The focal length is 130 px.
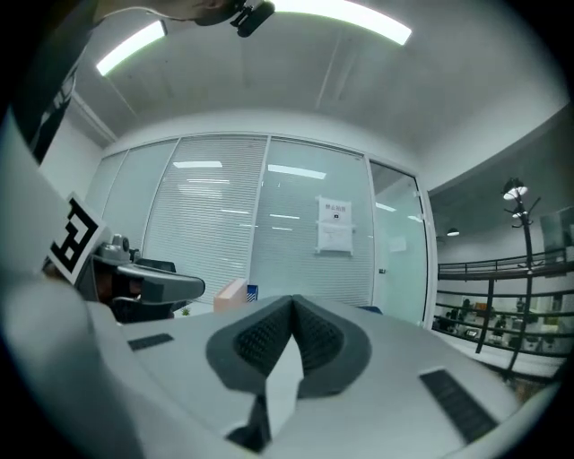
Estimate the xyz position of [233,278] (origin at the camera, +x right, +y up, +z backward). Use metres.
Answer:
(-0.463, -0.393, -0.973)

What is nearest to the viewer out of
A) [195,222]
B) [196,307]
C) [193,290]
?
[193,290]

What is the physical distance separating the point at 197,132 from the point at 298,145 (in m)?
1.219

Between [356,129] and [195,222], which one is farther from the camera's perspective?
[356,129]

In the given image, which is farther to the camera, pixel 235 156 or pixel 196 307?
pixel 235 156

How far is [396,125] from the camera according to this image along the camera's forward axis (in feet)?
5.485

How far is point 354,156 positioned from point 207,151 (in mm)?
1634

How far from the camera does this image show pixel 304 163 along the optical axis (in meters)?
1.267

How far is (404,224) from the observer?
1.350 meters

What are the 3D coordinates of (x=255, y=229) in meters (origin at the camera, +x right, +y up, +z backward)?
(-0.306, -0.006, -1.077)

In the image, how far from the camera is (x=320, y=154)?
1.323m

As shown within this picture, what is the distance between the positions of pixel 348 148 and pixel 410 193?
1.084 metres

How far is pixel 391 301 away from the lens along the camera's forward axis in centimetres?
114.5

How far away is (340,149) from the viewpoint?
1.361 metres

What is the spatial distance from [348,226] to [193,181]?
1519mm

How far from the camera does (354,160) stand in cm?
137.0

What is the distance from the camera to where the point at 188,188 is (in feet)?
3.494
